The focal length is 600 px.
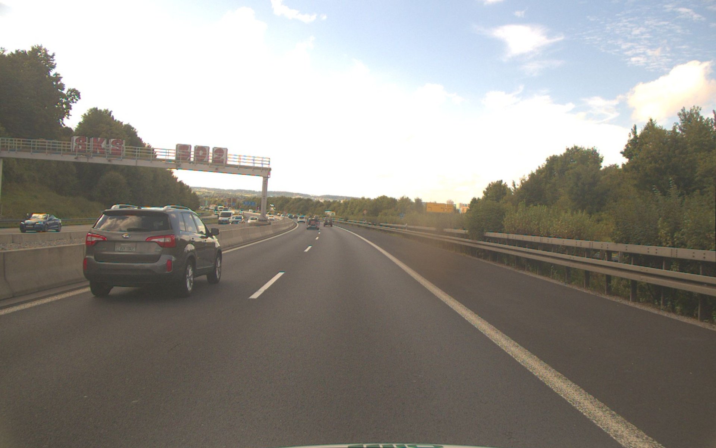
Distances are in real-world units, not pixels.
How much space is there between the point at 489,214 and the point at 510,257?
381 centimetres

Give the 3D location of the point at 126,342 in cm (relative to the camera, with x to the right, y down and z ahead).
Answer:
(-296, 145, 751)

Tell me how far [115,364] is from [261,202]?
57.9m

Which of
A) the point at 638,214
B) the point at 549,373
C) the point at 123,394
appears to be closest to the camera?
the point at 123,394

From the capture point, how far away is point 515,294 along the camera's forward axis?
42.6ft

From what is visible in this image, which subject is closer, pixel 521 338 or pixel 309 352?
pixel 309 352

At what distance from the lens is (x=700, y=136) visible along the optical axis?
178 feet

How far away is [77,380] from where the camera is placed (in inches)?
227

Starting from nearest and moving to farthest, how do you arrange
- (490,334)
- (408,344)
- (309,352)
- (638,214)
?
(309,352), (408,344), (490,334), (638,214)

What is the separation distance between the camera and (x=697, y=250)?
36.4 feet

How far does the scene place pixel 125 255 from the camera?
9.37m

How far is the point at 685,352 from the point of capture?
7.43 meters

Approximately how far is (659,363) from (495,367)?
77.4 inches

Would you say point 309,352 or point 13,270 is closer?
point 309,352

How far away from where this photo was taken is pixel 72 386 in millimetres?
5545

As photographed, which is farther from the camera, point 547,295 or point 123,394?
point 547,295

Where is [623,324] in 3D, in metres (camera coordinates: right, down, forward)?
(3.98, 1.53, 9.25)

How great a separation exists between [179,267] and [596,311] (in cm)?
764

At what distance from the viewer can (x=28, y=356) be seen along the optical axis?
22.3ft

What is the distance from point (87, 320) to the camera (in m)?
9.01

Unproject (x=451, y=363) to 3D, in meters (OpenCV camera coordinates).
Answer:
(0.97, 1.50, 6.67)

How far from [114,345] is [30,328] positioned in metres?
1.86

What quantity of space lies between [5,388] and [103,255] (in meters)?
3.93
